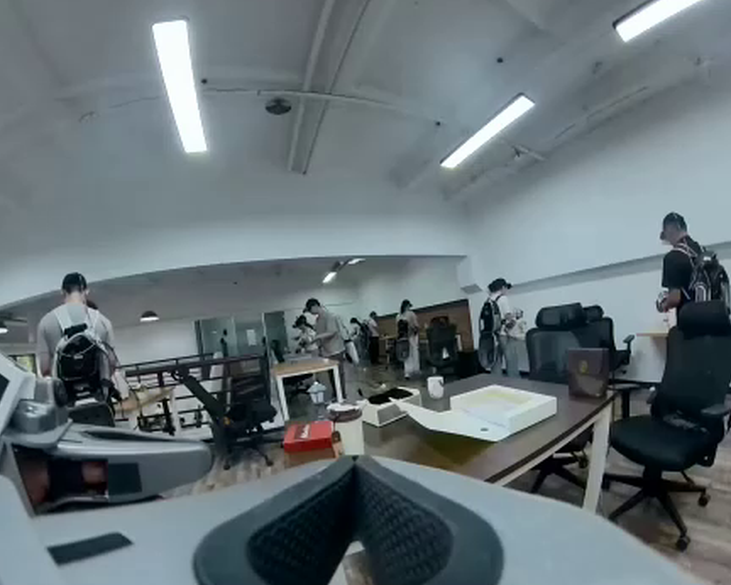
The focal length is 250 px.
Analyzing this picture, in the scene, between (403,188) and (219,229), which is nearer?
(219,229)

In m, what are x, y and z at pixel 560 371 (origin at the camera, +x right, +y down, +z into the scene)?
(1.285, 0.472, 1.382)

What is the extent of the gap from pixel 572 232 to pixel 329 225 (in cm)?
318.3

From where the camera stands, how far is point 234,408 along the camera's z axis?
2097 mm

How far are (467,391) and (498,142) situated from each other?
3308 millimetres

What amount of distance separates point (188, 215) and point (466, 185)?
402.3 cm

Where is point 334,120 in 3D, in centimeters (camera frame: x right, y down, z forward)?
(-34.1, -199.9, 271.7)

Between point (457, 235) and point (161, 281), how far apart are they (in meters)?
5.72

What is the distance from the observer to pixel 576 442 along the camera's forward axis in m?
0.93

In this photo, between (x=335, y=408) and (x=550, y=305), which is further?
(x=550, y=305)

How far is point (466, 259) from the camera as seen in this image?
14.317 feet

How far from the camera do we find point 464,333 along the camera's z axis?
4.61 m

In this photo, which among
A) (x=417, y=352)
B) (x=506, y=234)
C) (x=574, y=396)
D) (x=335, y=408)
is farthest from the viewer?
(x=417, y=352)

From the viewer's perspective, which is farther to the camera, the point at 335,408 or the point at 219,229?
the point at 219,229

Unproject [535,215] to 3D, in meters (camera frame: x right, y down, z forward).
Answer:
(2.359, -1.130, 3.201)

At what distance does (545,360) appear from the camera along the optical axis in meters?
1.50

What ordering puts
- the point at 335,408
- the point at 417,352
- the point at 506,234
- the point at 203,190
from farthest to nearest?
the point at 417,352
the point at 506,234
the point at 203,190
the point at 335,408

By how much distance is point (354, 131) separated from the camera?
115.61 inches

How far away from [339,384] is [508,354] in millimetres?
2149

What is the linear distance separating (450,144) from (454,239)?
1.59 metres

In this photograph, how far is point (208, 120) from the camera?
7.587 feet

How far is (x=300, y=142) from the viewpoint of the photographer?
293.2 centimetres

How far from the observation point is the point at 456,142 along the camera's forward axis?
2966 millimetres
